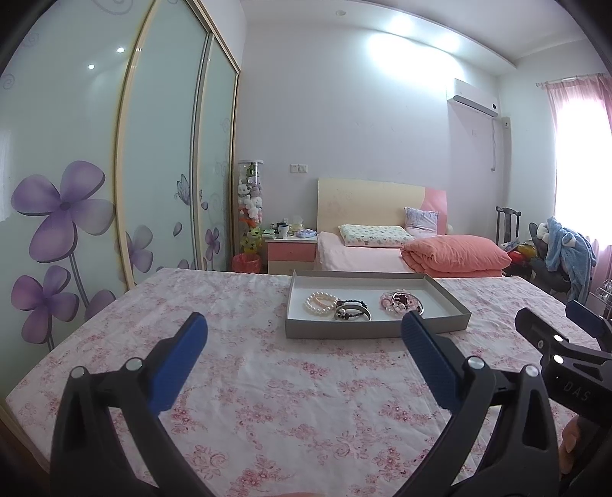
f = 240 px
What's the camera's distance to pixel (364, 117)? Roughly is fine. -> about 84 inches
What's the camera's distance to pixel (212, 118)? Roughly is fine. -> about 63 inches
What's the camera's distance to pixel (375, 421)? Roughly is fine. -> about 7 inches
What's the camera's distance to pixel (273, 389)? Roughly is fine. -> about 9 inches
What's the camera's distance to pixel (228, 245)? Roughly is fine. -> about 90 inches
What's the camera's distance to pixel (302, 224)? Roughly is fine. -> about 90 inches
